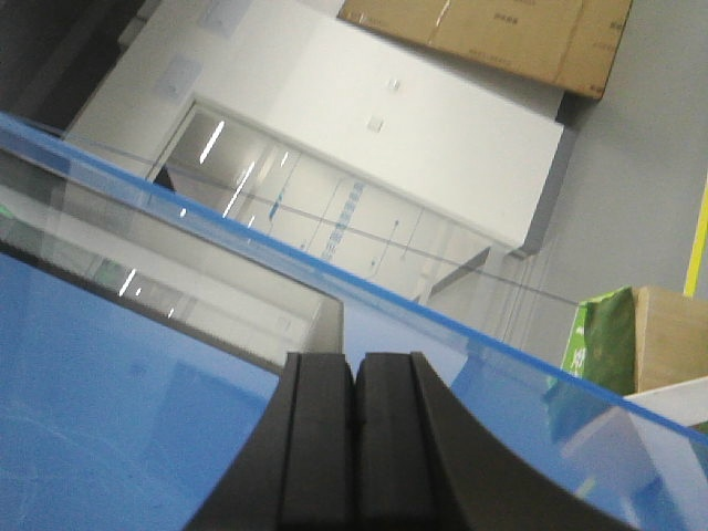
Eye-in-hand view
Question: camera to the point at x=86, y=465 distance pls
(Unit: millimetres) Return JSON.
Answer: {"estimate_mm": 335}

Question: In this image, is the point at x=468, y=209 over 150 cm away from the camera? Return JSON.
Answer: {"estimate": true}

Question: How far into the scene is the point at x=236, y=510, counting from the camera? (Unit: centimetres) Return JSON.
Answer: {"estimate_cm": 7.2}

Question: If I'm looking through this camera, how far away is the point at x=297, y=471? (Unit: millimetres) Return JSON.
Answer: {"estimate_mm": 81}

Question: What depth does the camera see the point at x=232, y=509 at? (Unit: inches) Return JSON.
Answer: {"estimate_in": 2.8}

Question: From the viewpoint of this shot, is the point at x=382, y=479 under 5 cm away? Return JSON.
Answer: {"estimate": false}

